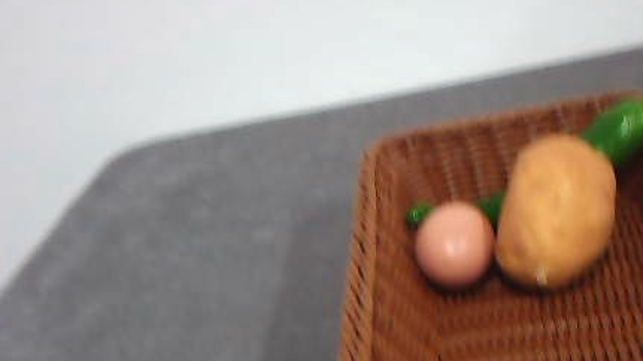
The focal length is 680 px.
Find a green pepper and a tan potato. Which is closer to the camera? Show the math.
Green pepper: at (630, 123), depth: about 39.5 cm
Tan potato: at (558, 217), depth: about 31.9 cm
Compare the depths: 31.9 < 39.5
Answer: tan potato
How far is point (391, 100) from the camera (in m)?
0.708
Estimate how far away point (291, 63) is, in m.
0.691
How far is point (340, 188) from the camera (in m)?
0.540
